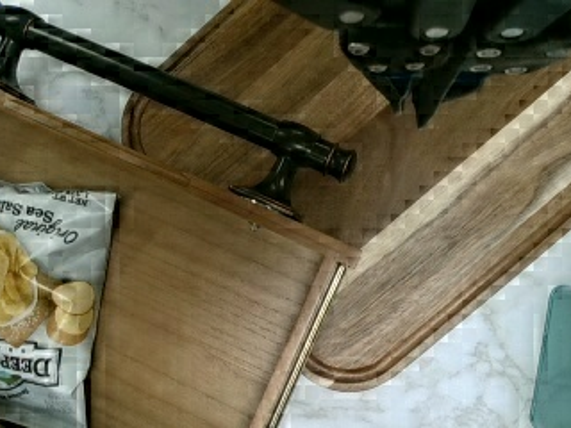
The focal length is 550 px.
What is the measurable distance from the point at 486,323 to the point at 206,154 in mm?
261

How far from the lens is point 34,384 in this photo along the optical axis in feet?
1.312

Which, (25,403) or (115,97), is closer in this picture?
(25,403)

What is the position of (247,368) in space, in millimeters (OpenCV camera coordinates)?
(-29, 116, 416)

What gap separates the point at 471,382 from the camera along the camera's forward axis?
425mm

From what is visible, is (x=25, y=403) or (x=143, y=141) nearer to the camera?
(x=25, y=403)

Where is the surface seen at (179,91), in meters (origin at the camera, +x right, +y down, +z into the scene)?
(-0.074, -0.085, 0.387)

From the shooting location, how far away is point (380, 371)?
41.9 cm

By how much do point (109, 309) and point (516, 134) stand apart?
343 millimetres

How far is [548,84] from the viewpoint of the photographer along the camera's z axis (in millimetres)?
421

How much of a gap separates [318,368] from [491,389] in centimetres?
13.5

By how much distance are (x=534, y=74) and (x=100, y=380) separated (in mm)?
410

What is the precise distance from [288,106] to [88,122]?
0.563 feet

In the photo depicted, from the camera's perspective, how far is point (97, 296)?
0.421 m

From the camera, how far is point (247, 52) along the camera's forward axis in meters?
0.457

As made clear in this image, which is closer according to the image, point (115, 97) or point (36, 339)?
point (36, 339)

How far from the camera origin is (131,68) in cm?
39.2

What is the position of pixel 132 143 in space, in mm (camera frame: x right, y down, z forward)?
(-126, -58, 460)

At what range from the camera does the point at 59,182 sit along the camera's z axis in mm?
439

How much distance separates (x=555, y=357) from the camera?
1.275 ft

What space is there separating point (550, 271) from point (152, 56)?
37.0cm
